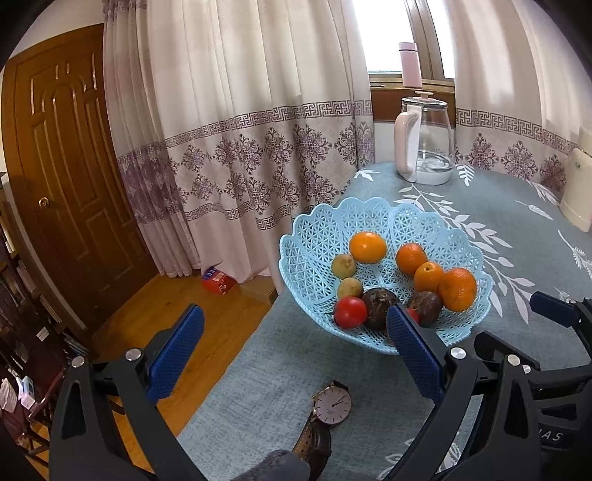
**Question:** Please compare the wristwatch at pixel (x=332, y=404) and the red box at pixel (x=218, y=281) and say which is nearer to the camera.
**Answer:** the wristwatch

**Question:** Depth reading at the light blue lattice basket at pixel (x=322, y=229)?
**Answer:** approx. 0.271 m

**Question:** Could you check if the spot at pixel (x=315, y=330) is closer to the camera than 0.1 m? Reply YES or NO.
**Answer:** NO

**Question:** The spot at pixel (x=225, y=112) and the spot at pixel (x=235, y=296): how much farther off is the second one?
**Answer:** approx. 0.456 m

**Question:** Distance, the wristwatch at pixel (x=332, y=404) to the light blue lattice basket at pixel (x=322, y=229)?
**Answer:** approx. 0.191 m

**Question:** What distance separates the spot at pixel (x=241, y=399) from the camera?
**Answer:** approx. 0.161 m

